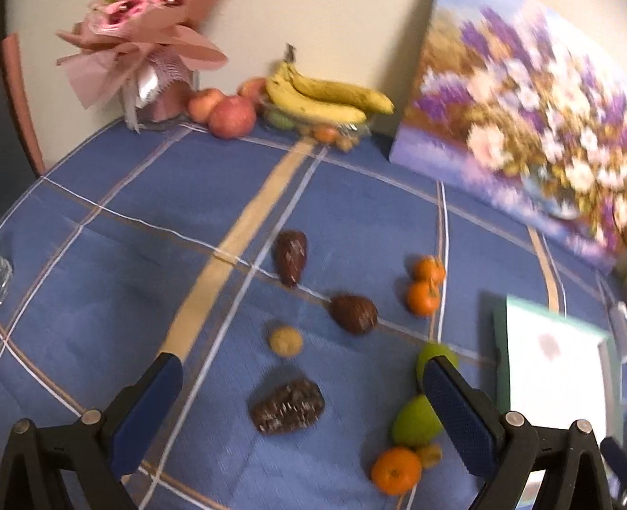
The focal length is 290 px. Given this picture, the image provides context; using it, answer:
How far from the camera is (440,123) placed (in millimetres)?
391

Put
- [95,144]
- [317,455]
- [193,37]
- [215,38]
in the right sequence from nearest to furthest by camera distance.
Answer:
1. [317,455]
2. [193,37]
3. [95,144]
4. [215,38]

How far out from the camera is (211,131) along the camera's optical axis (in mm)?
418

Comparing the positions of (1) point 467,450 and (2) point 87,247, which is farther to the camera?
(2) point 87,247

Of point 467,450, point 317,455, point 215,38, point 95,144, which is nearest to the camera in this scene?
point 467,450

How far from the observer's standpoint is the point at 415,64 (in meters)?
0.40

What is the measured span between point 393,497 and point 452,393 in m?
0.17

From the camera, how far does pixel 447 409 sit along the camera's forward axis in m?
0.08

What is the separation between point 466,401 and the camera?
7.1 centimetres

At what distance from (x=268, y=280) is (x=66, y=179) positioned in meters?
0.38

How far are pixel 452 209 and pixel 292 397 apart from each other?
0.35 m

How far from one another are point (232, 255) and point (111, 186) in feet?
0.75

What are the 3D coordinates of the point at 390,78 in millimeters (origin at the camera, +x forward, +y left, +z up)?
(432, -138, 313)

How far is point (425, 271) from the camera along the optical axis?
0.950ft

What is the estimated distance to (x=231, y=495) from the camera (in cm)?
15.3

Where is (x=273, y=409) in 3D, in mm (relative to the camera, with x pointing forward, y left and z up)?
(186, 28, -111)

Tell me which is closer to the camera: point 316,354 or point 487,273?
point 316,354

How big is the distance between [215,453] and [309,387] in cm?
9.1

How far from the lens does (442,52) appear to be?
1.059 feet

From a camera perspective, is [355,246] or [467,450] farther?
[355,246]

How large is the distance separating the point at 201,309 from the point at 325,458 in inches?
6.58

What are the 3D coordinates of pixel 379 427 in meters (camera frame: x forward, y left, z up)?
(0.204, -0.056, -0.141)

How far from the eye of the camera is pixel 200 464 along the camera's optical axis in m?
0.16
